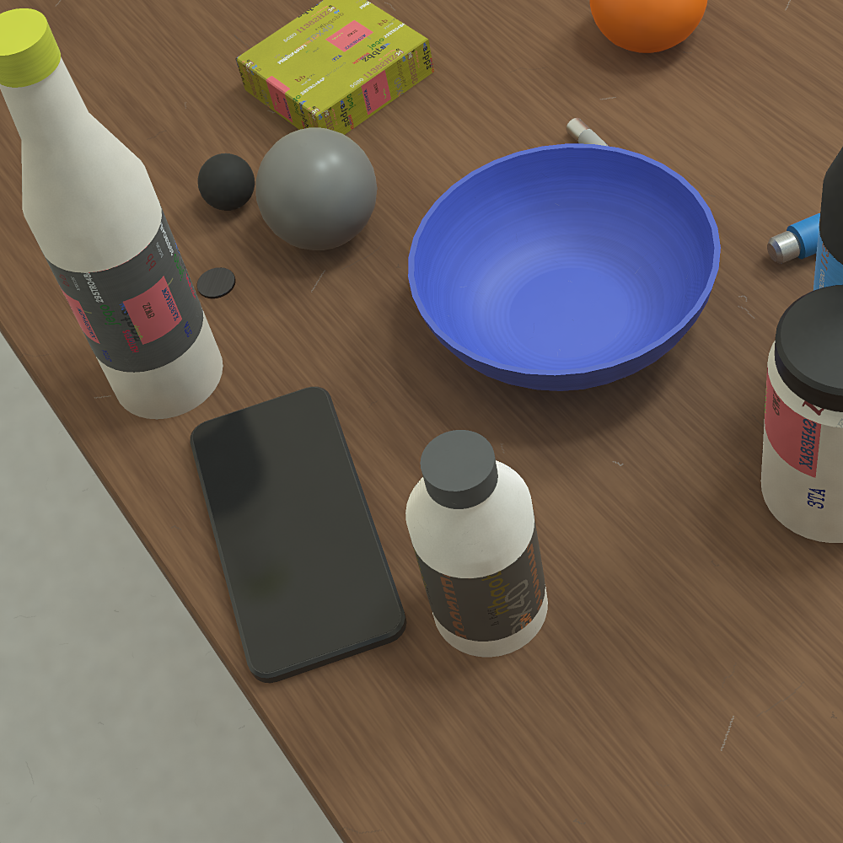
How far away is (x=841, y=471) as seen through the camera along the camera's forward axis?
0.635 m

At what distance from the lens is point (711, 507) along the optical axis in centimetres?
70.8

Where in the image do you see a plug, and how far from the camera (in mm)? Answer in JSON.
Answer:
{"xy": [795, 241], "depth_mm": 778}

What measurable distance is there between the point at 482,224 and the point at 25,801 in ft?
2.694

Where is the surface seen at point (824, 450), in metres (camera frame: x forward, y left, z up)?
(0.627, -0.168, -0.012)

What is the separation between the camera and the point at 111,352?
74.9 cm

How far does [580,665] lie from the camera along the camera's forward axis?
0.670 metres

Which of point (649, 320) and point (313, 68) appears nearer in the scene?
point (649, 320)

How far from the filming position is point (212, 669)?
142.1 centimetres

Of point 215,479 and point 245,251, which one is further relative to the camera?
point 245,251

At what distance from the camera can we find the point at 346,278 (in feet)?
2.725

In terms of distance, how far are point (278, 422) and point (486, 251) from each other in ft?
0.482

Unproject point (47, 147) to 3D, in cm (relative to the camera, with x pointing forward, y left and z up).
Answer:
(65.6, 16.3, 12.0)

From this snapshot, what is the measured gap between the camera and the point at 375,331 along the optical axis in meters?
0.804

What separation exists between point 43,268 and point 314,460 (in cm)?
23.3

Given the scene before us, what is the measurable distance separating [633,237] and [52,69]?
0.319 m

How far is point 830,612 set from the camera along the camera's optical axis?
26.26 inches

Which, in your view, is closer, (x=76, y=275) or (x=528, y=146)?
(x=76, y=275)

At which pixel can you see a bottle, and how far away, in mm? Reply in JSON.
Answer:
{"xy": [476, 546], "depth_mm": 611}
